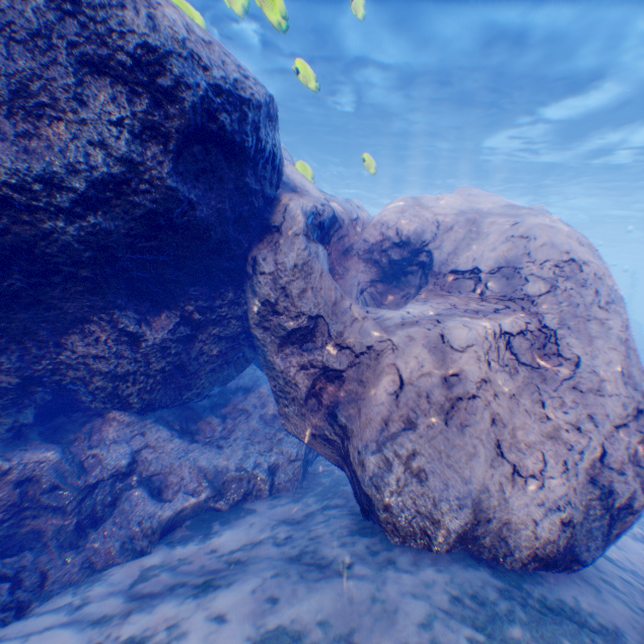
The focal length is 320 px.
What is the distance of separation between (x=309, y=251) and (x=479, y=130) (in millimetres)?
17173

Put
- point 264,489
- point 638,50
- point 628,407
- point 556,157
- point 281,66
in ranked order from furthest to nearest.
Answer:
point 556,157, point 281,66, point 638,50, point 264,489, point 628,407

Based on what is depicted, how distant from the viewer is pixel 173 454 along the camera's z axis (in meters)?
5.78

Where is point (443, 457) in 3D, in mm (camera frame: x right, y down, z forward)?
(1458, 1628, 3879)

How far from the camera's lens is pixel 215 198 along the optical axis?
13.6ft

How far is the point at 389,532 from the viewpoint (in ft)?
12.0

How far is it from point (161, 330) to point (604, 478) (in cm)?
602

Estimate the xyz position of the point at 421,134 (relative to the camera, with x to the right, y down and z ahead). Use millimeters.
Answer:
(5547, -10455, 18103)

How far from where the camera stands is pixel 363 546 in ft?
11.7

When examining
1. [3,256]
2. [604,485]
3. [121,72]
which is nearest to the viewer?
[121,72]

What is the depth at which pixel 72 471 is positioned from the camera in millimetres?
5108

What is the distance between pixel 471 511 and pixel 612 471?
5.74 ft

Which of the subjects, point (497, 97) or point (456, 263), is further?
point (497, 97)

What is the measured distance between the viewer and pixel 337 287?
198 inches

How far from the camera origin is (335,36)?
11.4 m

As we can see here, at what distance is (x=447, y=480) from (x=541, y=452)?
1.18 meters

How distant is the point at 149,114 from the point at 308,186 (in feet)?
11.8

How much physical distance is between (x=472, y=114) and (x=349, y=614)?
1899cm

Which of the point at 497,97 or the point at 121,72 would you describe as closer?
the point at 121,72

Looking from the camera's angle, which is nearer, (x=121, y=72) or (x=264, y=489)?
(x=121, y=72)

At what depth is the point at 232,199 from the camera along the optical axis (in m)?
4.40

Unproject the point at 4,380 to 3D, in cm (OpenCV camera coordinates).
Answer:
(-393, 73, 402)

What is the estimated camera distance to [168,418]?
627 cm
